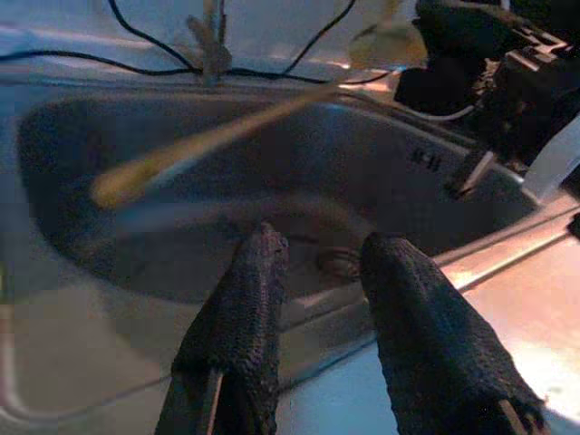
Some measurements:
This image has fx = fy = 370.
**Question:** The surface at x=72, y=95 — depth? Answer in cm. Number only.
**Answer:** 38.5

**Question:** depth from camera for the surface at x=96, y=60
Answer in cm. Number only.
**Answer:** 45.0

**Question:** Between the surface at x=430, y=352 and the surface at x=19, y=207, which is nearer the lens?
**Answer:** surface at x=430, y=352

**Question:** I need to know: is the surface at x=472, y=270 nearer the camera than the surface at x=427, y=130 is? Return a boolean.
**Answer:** True

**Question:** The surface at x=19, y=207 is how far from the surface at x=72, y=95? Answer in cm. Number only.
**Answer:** 23.0

